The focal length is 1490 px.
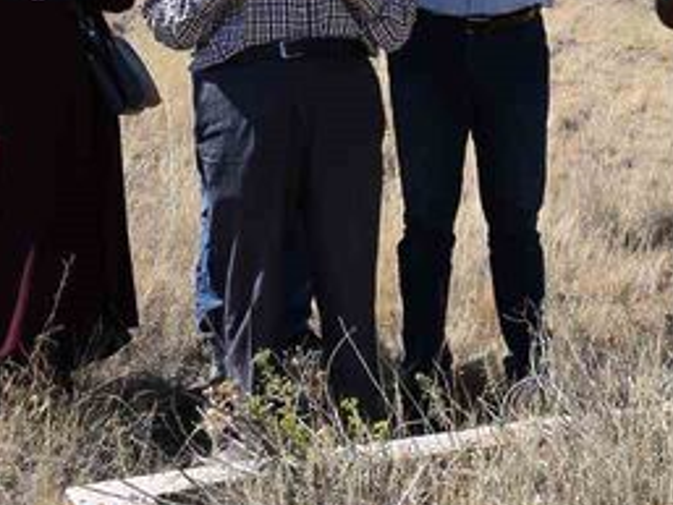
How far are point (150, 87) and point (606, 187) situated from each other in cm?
343

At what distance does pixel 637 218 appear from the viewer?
688cm

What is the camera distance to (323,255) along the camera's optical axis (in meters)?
3.70

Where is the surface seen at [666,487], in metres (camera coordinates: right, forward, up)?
(0.66, 2.95, -0.47)

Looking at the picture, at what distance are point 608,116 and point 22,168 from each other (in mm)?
5496

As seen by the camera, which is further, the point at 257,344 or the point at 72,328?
the point at 72,328

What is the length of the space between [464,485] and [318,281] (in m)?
0.84

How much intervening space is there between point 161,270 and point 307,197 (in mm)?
1786

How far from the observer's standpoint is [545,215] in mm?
6759

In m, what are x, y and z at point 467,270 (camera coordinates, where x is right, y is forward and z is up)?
(0.51, 5.74, -0.07)

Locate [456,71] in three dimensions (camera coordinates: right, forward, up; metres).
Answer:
(0.33, 4.06, 0.50)

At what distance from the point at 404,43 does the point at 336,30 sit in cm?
27

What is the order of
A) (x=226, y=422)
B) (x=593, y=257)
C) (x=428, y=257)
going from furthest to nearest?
(x=593, y=257)
(x=428, y=257)
(x=226, y=422)

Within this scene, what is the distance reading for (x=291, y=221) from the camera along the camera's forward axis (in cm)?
378

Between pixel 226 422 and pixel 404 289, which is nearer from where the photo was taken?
pixel 226 422

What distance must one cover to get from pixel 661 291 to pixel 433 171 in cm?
229

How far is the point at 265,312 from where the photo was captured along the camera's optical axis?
11.9ft

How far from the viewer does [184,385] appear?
469 cm

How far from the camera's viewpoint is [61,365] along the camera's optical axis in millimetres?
4350

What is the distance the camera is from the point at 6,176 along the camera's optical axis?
4.19 metres

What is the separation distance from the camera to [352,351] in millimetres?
3738

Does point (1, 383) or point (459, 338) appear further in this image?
point (459, 338)

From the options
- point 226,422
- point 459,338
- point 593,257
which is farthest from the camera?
point 593,257
